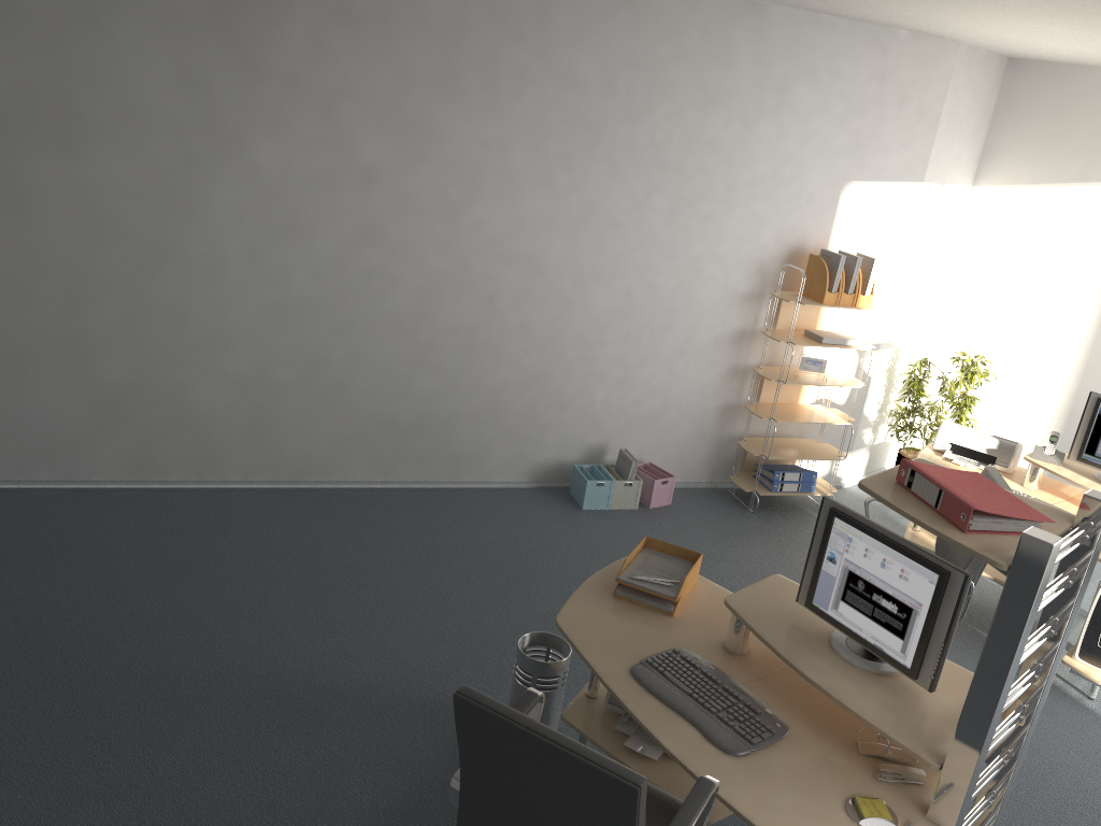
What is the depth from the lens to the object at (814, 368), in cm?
602.0
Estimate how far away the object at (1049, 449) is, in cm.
507.2
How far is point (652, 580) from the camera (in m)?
3.334
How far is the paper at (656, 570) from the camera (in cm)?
343.1
